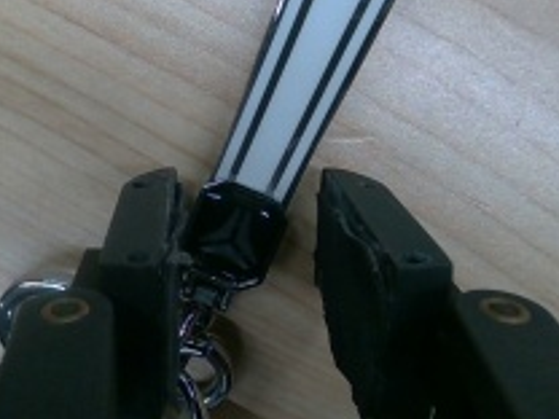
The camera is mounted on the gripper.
Operator: Work out how far the spot at column 79, row 208 is from the camera's viewpoint.
Robot: About 4.3 in.
Operator: How far is the spot at column 22, row 9 from me, looking through this camera?
Robot: I'd estimate 4.0 in.
Operator: Work out how far the white strap located at column 334, row 25 is from the camera's viewpoint.
Robot: That's 3.6 in.
Operator: Kindly provide the distance between the white strap located at column 334, row 25 and the spot at column 337, row 205.
Robot: The distance is about 1.1 in.
